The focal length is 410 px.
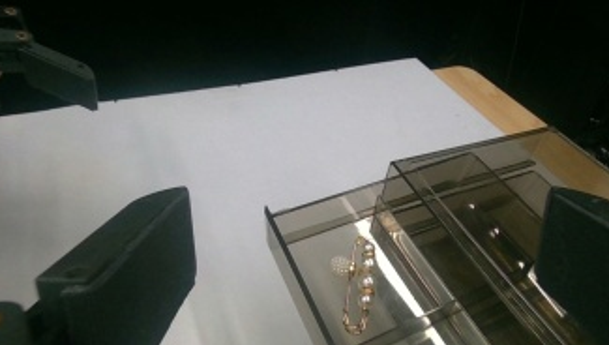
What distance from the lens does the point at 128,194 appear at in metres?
0.333

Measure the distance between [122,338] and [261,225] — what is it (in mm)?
256

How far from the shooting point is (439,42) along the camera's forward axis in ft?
3.901

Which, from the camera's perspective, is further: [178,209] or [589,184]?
[589,184]

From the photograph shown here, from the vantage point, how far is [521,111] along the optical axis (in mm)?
509

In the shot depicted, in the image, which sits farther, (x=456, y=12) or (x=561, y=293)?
(x=456, y=12)

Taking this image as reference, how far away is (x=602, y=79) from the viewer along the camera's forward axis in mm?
1225

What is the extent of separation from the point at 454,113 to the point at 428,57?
80.7 cm

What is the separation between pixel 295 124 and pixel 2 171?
0.834 feet

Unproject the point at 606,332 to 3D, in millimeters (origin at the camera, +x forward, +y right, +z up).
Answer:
(72, 56, -30)

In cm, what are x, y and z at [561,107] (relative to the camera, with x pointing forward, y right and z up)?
(131.9, 85.6, 21.6)

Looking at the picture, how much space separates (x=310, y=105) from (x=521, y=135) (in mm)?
240

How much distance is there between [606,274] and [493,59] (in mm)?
1439

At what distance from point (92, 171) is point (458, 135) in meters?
0.354

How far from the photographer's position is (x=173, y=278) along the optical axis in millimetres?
83

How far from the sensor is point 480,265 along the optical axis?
0.189 meters

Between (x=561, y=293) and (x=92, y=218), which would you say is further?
(x=92, y=218)

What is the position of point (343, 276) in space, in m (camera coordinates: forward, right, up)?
(0.212, 0.021, -0.054)

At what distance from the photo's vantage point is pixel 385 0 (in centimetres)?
98.4

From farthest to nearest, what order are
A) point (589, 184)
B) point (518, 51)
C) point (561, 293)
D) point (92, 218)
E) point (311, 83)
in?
point (518, 51), point (311, 83), point (92, 218), point (589, 184), point (561, 293)

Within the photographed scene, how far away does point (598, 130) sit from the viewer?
1.435m

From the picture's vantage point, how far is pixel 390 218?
8.99 inches

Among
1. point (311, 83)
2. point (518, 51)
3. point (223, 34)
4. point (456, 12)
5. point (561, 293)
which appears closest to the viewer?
point (561, 293)
